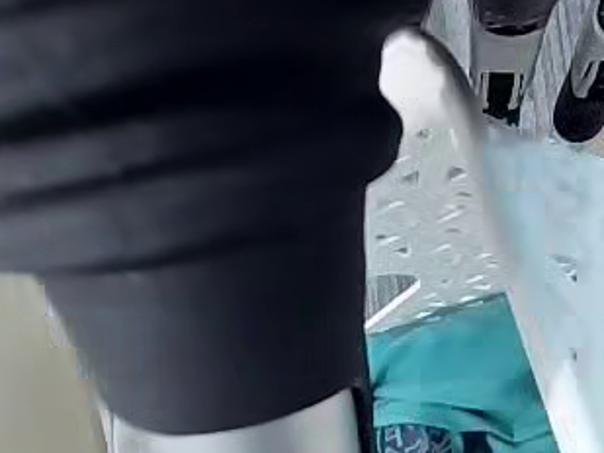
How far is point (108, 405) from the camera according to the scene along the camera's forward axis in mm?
68

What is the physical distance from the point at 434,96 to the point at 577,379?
6.0cm

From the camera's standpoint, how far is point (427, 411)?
0.21m

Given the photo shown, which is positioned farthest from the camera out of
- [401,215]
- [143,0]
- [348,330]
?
[401,215]

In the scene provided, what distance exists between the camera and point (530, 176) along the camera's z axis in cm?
11.0

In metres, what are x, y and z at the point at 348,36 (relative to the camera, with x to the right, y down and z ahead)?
(0.004, -0.016, 0.053)

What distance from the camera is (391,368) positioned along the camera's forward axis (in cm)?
21.6

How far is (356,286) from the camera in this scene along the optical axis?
67 mm

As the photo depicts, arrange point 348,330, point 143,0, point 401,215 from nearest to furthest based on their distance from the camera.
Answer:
point 143,0
point 348,330
point 401,215

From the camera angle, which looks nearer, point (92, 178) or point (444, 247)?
point (92, 178)

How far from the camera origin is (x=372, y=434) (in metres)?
0.08

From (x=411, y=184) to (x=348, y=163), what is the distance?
9.7cm

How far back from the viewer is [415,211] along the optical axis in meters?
0.17

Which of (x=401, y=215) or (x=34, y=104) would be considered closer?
(x=34, y=104)

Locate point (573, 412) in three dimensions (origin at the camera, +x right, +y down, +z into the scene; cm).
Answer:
(4.2, 2.9, 8.4)

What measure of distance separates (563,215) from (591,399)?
0.125 ft

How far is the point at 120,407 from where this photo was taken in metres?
0.07

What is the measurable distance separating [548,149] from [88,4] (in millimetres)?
98

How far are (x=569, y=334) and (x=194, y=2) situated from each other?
7.7 centimetres

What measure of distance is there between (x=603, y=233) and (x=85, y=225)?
0.323 ft

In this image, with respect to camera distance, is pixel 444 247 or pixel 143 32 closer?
pixel 143 32

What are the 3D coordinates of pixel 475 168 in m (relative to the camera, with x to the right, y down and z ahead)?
(0.033, -0.011, 0.109)

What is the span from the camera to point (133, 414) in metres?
0.06
